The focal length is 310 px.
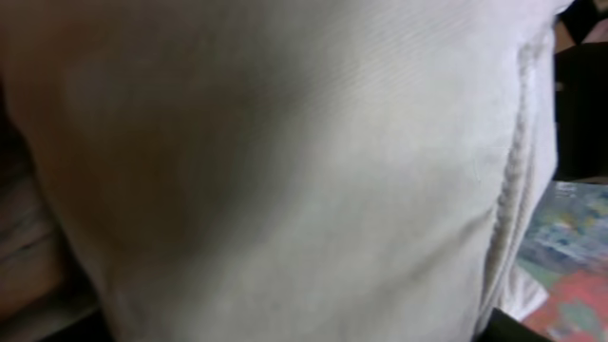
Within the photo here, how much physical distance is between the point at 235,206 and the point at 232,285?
1.7 centimetres

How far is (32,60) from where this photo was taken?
0.197 ft

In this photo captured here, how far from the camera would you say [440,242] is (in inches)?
2.94

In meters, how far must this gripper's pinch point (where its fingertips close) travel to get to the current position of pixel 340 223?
0.035

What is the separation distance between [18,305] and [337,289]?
6.7 cm

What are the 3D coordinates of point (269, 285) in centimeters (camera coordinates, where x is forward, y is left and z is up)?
(6.6, 0.8, -2.4)

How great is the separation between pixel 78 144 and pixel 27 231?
21 millimetres

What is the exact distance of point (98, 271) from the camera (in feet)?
0.221

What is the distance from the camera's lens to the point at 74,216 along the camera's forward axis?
0.067 m

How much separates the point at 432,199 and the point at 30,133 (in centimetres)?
9.0

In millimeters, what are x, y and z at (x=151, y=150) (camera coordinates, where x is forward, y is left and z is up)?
(64, 32, 4)

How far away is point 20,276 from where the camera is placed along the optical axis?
0.064 metres

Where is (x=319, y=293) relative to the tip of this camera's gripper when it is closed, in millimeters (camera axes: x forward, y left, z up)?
(-28, -4, 7)

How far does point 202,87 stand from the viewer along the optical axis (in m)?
0.063

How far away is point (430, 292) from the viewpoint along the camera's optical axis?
0.073 m

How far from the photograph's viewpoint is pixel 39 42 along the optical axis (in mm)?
60

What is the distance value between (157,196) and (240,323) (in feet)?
0.104

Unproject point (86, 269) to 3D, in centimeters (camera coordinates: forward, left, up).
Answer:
(6.9, 4.9, -2.2)

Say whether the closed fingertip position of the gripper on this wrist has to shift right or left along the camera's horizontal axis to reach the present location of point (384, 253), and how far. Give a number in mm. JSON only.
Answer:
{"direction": "right", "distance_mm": 19}

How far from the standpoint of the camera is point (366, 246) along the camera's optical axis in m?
0.071
